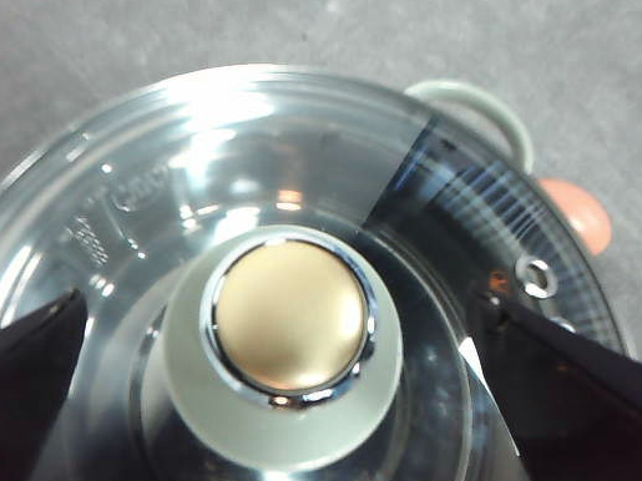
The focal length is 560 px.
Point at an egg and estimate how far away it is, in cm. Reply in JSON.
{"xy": [582, 213], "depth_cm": 33.7}
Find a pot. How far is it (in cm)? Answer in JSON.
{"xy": [480, 110], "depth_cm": 26.3}
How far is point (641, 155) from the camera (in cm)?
39.7
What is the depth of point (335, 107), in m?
0.245
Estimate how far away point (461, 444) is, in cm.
26.1
